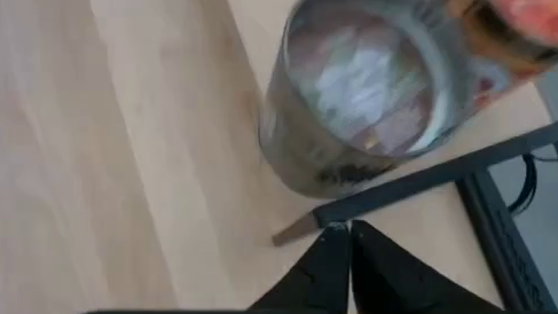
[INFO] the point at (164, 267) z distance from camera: 32.5 cm.
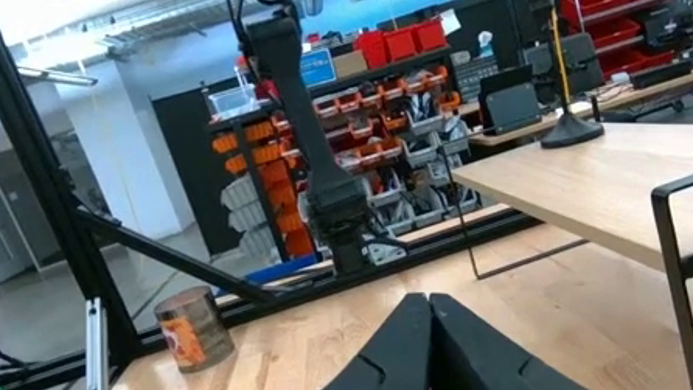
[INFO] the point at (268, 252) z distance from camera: 312.3 cm.
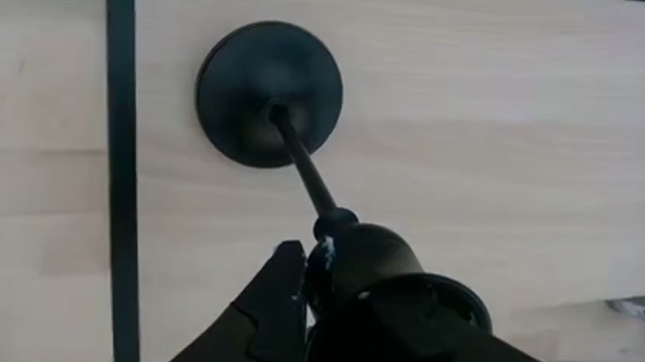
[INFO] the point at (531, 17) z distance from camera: 30.4 cm.
